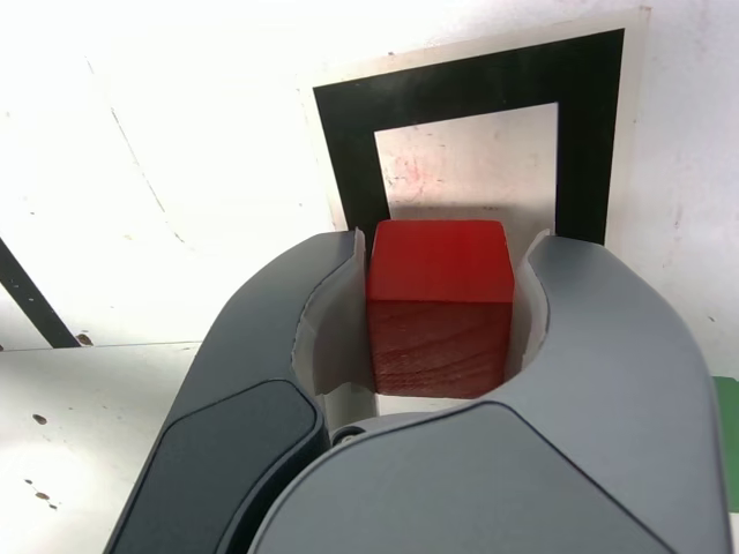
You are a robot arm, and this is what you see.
What depth does the camera see the point at [179, 122] at in centimeters? Reply in plain English. Answer: The distance between the camera and the point at [179, 122] comes out to 16.9 cm.
What depth does the camera see the point at [528, 208] at in centimeters? Reply in plain English. Answer: The distance between the camera and the point at [528, 208] comes out to 16.8 cm.
What depth does the camera see the point at [21, 169] at in centimeters? Reply in plain English. Answer: The distance between the camera and the point at [21, 169] comes out to 19.1 cm.
What depth does the camera see the point at [44, 170] at in centimeters? Reply in plain English. Answer: The distance between the camera and the point at [44, 170] comes out to 18.9 cm.
What depth does the camera see the point at [470, 66] at in centimeters? Reply in plain English. Answer: The distance between the camera and the point at [470, 66] comes out to 14.4 cm.
